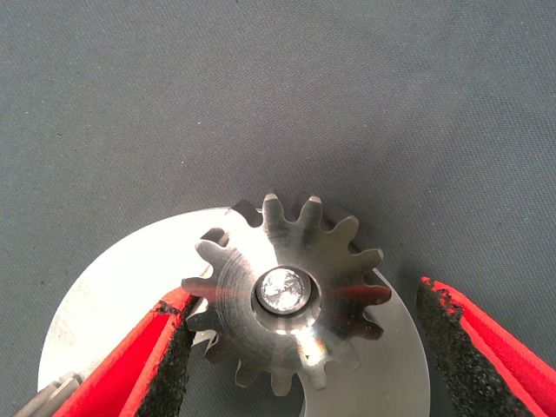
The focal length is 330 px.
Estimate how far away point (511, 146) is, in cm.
11.6
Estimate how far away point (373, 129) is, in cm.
11.4
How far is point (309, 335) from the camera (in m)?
0.08
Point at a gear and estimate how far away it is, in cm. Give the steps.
Location: (287, 291)
Edge pixels: (219, 360), (357, 227)
Size in pixels = sqrt((357 - 219)^2 + (360 - 227)^2) = 192 px
Actual size: about 4.6 cm
Distance from the camera = focal length * actual size / size in pixels = 330 * 4.6 / 192 = 7.9 cm
